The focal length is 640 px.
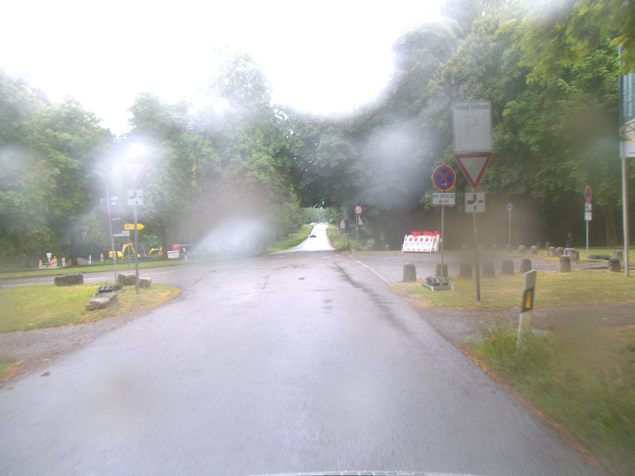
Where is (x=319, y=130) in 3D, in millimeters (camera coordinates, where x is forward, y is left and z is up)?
(50777, -194, 8122)

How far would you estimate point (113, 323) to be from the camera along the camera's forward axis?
12.7 m

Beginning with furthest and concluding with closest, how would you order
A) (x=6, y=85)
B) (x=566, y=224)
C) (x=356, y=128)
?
(x=566, y=224) > (x=356, y=128) > (x=6, y=85)

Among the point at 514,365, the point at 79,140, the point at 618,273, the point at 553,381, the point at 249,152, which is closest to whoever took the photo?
the point at 553,381

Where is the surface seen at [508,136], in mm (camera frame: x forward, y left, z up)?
(44037, -13264, 6723)

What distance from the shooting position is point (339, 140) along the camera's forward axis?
4928cm

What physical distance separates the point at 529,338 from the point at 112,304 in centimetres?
982

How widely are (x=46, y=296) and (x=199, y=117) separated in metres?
34.7

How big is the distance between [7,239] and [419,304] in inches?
1453

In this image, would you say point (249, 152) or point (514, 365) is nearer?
point (514, 365)

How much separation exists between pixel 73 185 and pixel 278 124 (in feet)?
57.8

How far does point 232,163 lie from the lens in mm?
51654

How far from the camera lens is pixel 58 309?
51.0 feet

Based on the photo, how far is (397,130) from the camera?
5020 cm

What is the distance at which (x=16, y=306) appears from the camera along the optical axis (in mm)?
17477

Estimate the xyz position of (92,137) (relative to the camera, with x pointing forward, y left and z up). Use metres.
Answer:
(46.48, 16.07, 6.85)

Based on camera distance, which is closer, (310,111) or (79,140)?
(79,140)

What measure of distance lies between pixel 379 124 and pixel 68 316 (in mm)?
39708

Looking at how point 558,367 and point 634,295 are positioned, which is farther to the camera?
point 634,295

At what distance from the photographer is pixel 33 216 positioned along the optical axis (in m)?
44.8

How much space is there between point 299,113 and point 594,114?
2346cm

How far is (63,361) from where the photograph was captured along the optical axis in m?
8.44

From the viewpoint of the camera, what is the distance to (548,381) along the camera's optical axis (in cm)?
601
